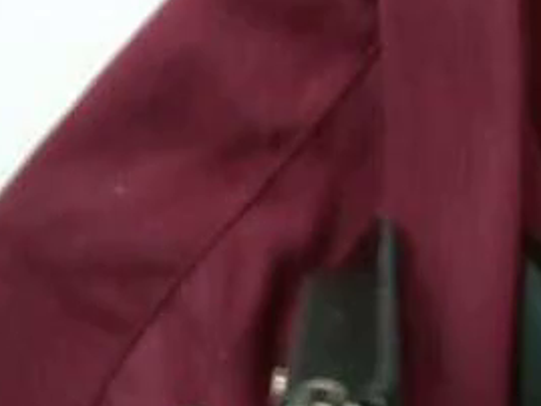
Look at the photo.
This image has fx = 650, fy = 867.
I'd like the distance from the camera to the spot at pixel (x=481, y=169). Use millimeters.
118 mm
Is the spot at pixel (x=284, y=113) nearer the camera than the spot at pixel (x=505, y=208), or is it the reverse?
the spot at pixel (x=505, y=208)
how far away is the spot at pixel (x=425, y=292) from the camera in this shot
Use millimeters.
126 mm
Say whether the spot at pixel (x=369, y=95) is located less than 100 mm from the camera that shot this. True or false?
false
